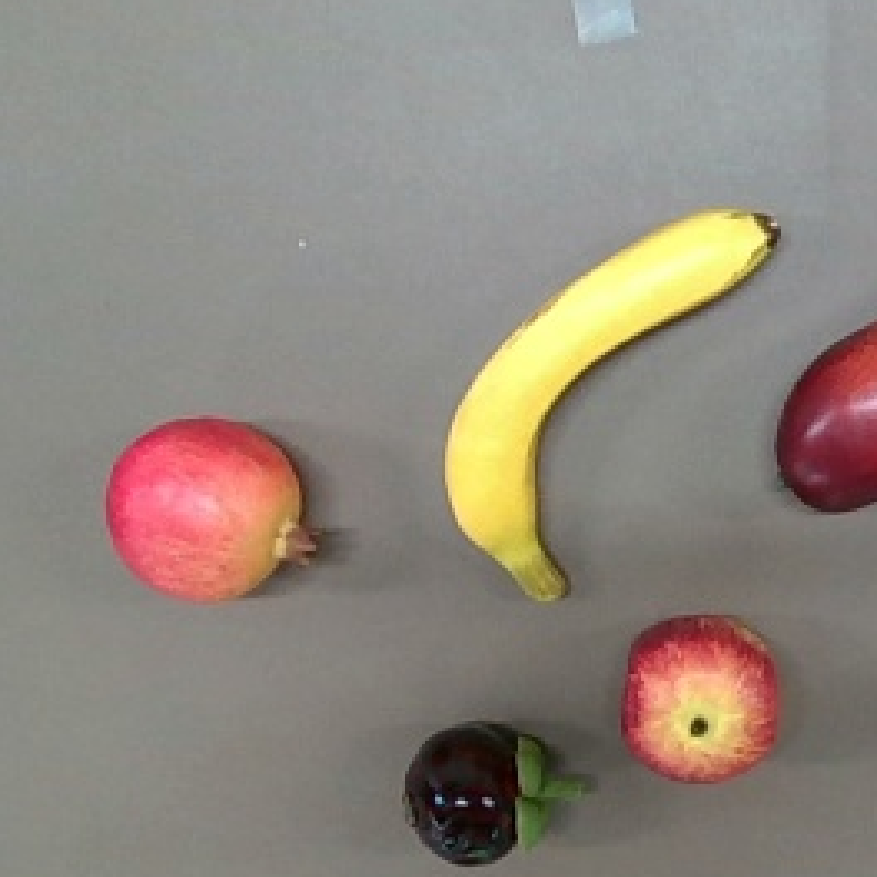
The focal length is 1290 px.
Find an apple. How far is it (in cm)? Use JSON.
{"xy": [702, 679], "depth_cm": 52.9}
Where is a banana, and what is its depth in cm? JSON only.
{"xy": [695, 257], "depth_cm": 52.2}
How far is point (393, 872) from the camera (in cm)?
62.2
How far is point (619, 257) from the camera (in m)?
0.533
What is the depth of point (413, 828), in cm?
56.4
